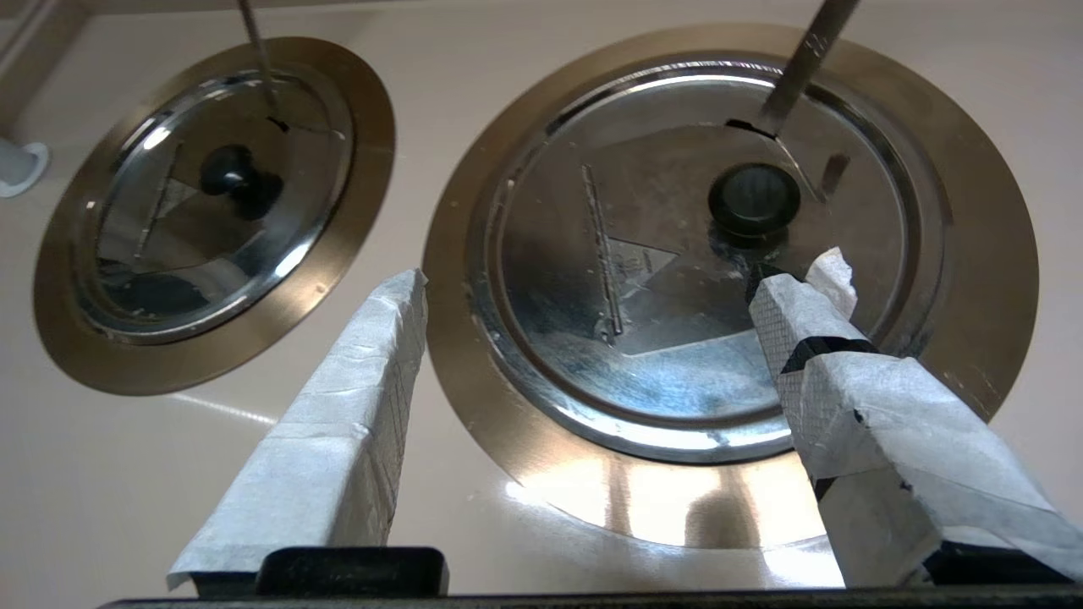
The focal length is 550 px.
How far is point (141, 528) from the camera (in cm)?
29.0
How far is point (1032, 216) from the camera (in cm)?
23.9
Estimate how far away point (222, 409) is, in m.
0.311
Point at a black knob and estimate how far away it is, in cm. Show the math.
Pixel: (753, 199)
Edges: (713, 218), (795, 180)
Size in the image = √((795 - 713)² + (218 - 180)²) = 90 px
Physical size ≈ 4.4 cm
Depth = focal length × physical size / size in the image = 550 × 4.4 / 90 = 26.9 cm
